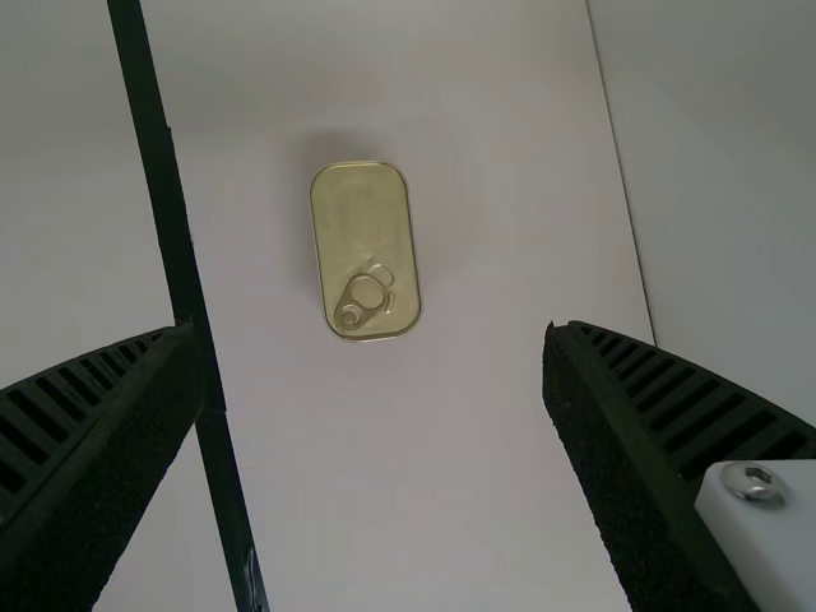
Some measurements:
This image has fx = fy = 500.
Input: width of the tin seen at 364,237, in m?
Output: It's about 0.054 m across.
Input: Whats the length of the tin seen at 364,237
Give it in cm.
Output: Probably 10.0 cm.
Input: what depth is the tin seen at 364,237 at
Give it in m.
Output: 0.279 m or so.
